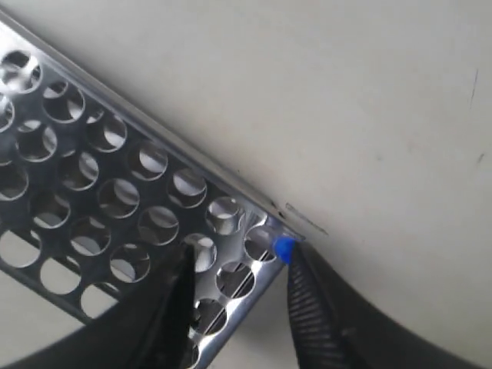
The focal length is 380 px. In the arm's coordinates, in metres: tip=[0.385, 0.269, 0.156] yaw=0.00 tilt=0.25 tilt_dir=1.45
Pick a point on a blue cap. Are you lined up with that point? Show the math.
Blue cap: pixel (284, 244)
Going straight down, the gripper lands at: (236, 209)
Error right in the image ≈ 0.022 m
Error up in the image ≈ -0.008 m
Image right, in the arm's axes = (cos(yaw), sin(yaw)) = (cos(0.00), sin(0.00)) = (1.000, 0.000)
Image up, in the arm's axes = (-sin(yaw), cos(yaw)) = (0.000, 1.000)
Move = error right × image right + error up × image up = 0.022 × (1.000, 0.000) + (-0.008) × (0.000, 1.000) = (0.022, -0.008) m
Goal = tip + move = (0.385, 0.269) + (0.022, -0.008) = (0.407, 0.261) m
Distance to move = √(0.022² + (-0.008)²) = 0.023 m
Lined up (within 0.02 m)? 0.023 ≥ 0.02, so no
